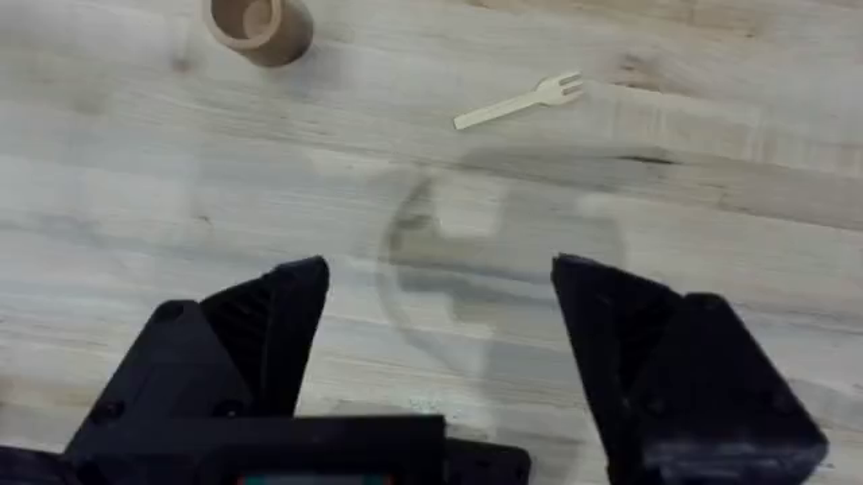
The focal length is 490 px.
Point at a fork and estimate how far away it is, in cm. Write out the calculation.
Pixel: (519, 103)
Opposite edges: (453, 125), (583, 82)
Size in the image = sqrt((583 - 453)^2 + (125 - 82)^2) = 137 px
Actual size ≈ 11.4 cm
Depth = focal length * actual size / size in the image = 490 * 11.4 / 137 = 40.8 cm
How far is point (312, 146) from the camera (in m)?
0.424
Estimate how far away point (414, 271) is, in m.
0.435
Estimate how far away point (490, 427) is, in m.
0.450
